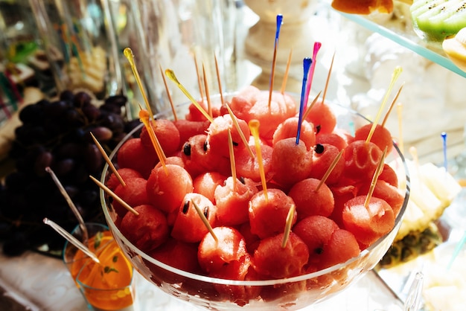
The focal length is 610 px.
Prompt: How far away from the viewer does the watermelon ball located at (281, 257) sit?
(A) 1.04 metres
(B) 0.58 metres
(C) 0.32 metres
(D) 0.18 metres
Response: (C)

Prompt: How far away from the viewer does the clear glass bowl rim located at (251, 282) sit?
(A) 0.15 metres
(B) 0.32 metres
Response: (B)

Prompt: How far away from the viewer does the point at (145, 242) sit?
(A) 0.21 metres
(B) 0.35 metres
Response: (B)

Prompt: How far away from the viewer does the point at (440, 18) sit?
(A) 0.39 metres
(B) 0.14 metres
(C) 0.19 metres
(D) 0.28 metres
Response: (A)

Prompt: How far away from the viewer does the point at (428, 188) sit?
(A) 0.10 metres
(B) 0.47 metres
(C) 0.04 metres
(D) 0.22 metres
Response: (B)

